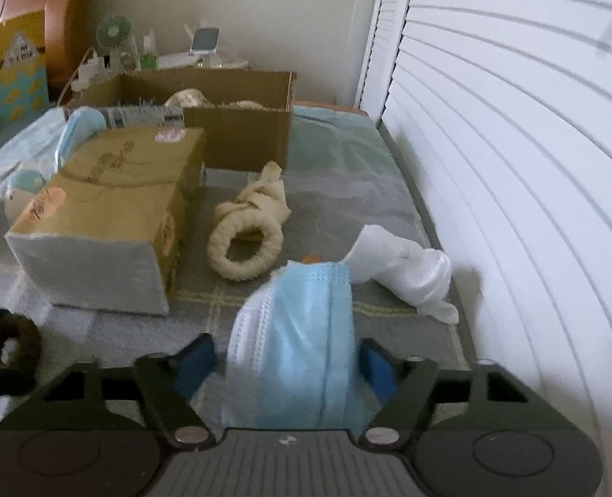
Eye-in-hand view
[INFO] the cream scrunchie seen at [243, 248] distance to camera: 21 cm
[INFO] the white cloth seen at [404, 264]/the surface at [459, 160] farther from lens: the surface at [459, 160]
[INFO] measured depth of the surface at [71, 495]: 3 cm
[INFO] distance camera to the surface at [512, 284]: 16 cm
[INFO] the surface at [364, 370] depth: 13 cm
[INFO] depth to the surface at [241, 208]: 20 cm
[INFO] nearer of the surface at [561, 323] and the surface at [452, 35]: the surface at [561, 323]
